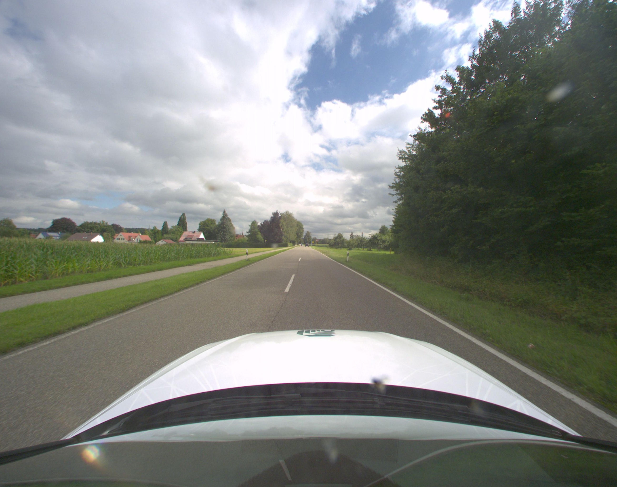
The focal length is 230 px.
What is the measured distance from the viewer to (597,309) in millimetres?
4504

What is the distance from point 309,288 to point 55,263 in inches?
538

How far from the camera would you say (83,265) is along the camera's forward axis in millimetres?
13517

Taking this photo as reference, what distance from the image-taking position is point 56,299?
7.27 metres

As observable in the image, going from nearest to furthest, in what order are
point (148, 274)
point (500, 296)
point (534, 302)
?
point (534, 302) → point (500, 296) → point (148, 274)

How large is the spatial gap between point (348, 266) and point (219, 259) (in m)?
16.0

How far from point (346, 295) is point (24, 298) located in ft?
34.6

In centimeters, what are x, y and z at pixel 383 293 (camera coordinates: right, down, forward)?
(210, 149, 684)

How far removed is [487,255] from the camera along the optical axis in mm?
10174

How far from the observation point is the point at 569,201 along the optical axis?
20.6 feet

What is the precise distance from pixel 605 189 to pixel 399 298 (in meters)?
4.89

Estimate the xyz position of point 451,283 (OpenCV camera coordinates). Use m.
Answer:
(4.96, 1.46, 8.24)

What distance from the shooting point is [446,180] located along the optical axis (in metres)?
11.4

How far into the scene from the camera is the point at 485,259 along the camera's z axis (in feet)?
34.8

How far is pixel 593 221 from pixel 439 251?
28.6 ft

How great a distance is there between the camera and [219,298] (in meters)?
6.59

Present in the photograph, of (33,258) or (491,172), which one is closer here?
(491,172)

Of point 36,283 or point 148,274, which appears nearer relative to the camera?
point 36,283

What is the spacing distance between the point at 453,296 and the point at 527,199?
3685 millimetres

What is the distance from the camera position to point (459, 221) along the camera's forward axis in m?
11.4

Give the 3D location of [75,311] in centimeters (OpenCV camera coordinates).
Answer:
(-583, 167, 566)

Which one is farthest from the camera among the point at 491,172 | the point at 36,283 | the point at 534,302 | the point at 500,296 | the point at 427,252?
the point at 427,252

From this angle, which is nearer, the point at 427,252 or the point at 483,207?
the point at 483,207
